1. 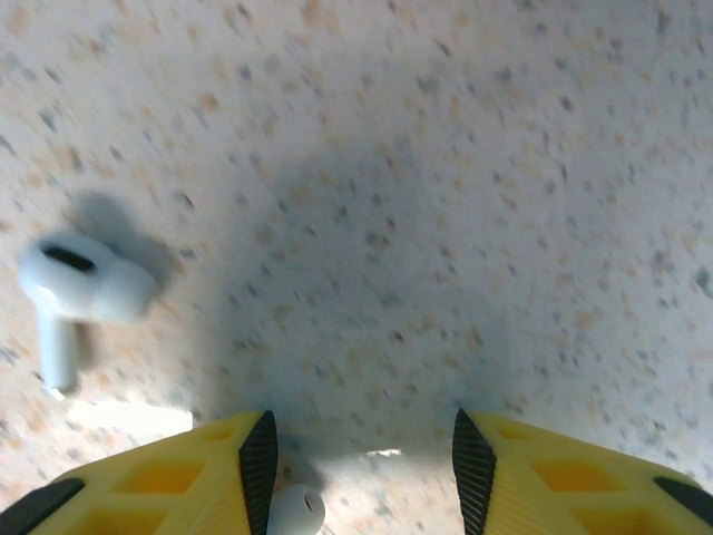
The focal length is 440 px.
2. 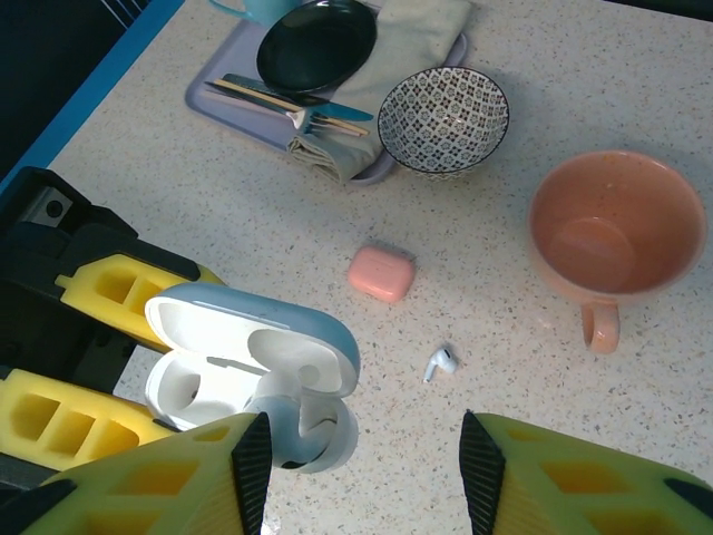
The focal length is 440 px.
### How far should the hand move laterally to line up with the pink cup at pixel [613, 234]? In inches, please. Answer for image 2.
8.5 in right

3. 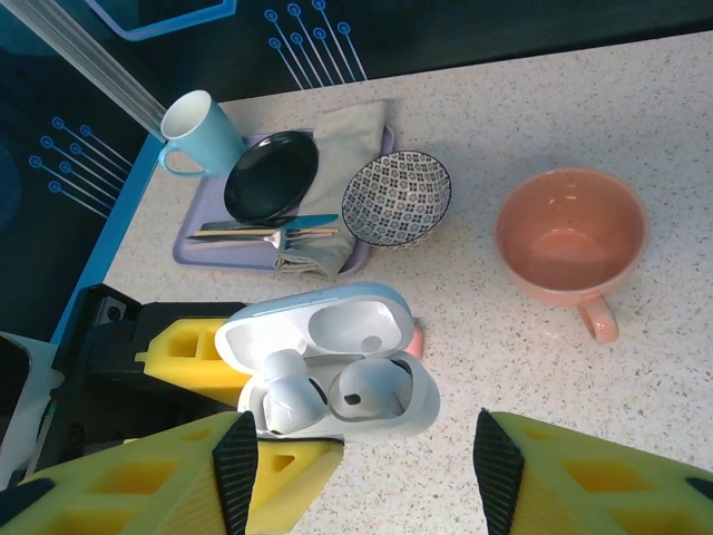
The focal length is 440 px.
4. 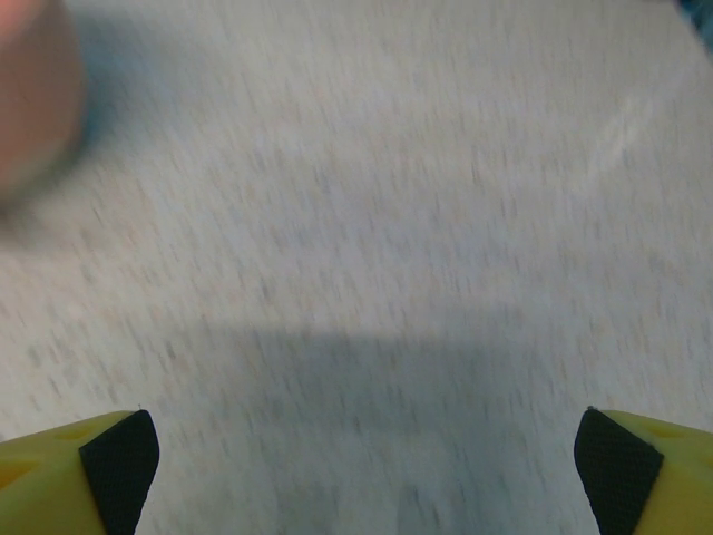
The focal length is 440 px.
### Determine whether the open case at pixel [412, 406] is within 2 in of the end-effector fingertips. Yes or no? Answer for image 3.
yes

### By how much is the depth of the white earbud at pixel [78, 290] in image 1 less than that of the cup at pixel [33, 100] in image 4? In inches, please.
3.3 in

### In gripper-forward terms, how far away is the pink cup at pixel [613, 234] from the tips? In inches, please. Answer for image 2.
~11.1 in

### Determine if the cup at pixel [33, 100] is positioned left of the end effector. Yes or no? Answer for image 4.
yes

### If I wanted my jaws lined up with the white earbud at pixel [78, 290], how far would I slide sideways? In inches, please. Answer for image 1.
2.0 in left

